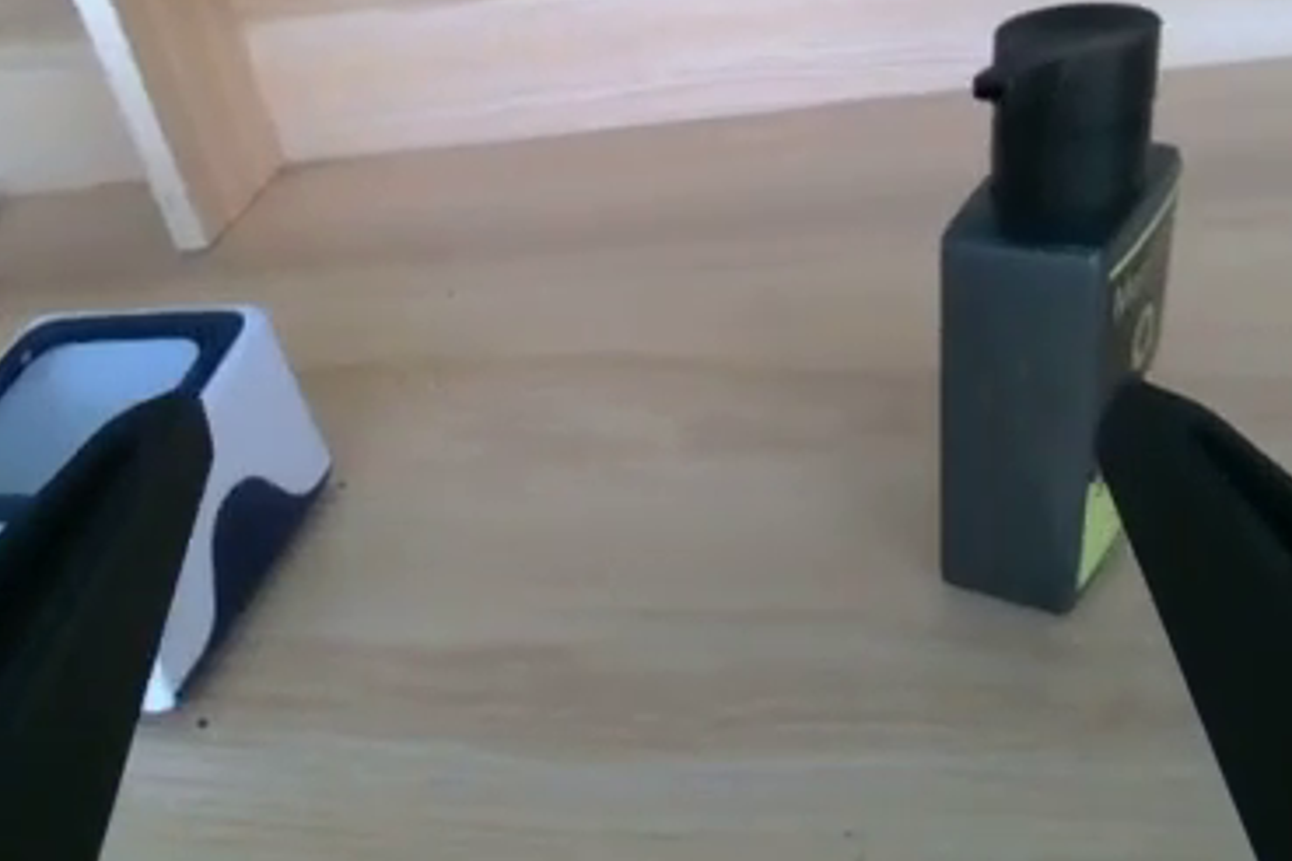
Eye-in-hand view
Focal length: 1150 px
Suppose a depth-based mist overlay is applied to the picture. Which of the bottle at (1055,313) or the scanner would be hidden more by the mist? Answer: the bottle
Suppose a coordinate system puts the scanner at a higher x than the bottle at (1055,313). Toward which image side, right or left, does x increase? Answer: left
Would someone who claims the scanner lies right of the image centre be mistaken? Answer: yes
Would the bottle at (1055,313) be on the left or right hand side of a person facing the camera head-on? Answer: left
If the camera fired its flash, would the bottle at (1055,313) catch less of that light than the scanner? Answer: yes
